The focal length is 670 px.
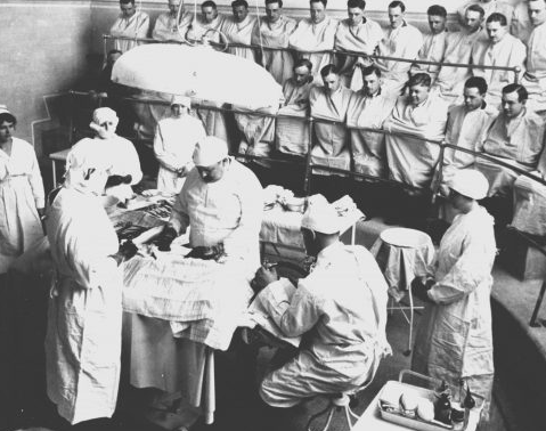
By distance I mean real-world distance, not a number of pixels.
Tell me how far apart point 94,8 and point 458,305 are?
9.94 m

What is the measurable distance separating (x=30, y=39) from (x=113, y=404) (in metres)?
8.36

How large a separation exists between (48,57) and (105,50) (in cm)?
96

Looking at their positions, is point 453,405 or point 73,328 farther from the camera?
point 73,328

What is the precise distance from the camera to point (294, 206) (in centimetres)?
613

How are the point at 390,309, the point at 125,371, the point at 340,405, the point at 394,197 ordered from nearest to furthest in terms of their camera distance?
the point at 340,405 → the point at 125,371 → the point at 390,309 → the point at 394,197

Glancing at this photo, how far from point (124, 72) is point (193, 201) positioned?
1387mm

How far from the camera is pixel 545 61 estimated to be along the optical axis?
7711mm

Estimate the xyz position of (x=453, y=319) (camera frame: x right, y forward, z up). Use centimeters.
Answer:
(127, 469, -74)

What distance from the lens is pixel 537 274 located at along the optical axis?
626 cm

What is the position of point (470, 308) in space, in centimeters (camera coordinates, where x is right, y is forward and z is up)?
(138, 464, -65)

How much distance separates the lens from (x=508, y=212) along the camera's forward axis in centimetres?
666

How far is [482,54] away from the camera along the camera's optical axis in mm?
8151

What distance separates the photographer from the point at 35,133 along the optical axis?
37.9ft

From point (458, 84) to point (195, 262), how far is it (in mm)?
5179

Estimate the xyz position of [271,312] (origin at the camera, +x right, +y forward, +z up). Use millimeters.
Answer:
(-7, 4154, -604)

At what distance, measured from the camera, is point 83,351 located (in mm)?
4374

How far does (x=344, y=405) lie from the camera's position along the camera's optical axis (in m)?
4.18

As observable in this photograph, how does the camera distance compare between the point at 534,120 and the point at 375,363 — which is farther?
the point at 534,120

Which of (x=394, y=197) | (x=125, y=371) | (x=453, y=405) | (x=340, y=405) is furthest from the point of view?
(x=394, y=197)

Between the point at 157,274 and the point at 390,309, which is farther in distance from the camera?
the point at 390,309

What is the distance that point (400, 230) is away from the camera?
577 centimetres

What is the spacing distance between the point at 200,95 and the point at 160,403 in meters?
2.34
